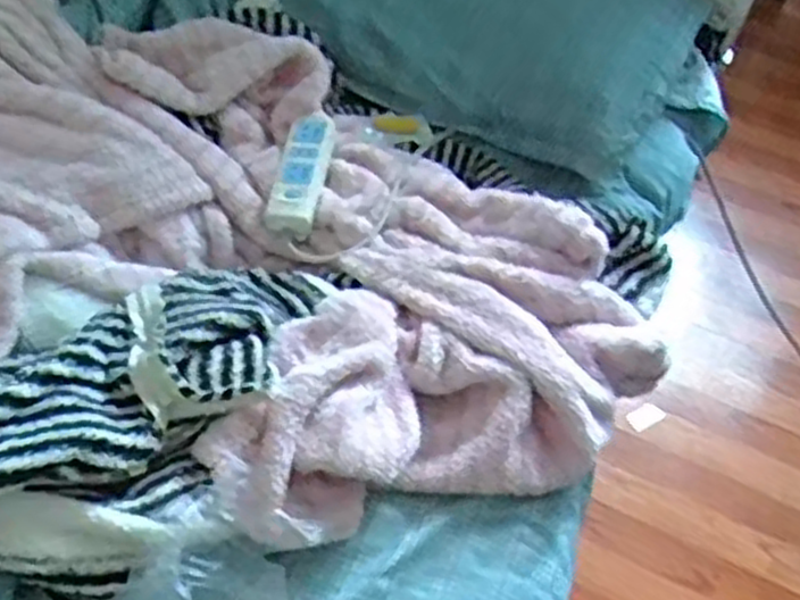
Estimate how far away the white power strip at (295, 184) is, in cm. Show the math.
Edges: (319, 110), (284, 235)
Physical span ≈ 15.1 cm
Span in pixels = √((319 − 284)² + (235 − 110)²) = 130 px
Focal length ≈ 890 px
Distance = focal length × physical span ÷ span in pixels = 890 × 15.1 ÷ 130 = 103.4 cm
